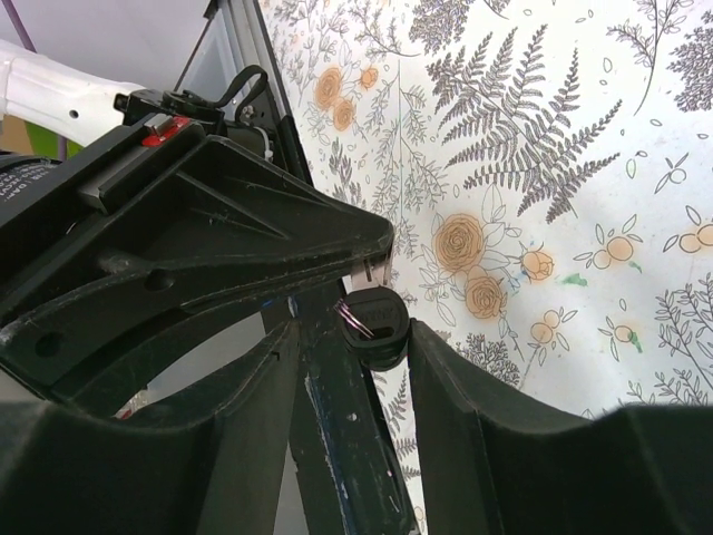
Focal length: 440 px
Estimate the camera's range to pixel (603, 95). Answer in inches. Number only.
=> 9.1
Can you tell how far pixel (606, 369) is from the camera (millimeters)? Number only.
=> 222
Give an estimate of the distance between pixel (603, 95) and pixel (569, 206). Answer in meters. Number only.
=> 0.061
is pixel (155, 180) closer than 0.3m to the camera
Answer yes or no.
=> Yes.
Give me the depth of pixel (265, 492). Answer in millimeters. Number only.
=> 91
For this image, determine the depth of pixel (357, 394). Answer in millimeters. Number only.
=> 355
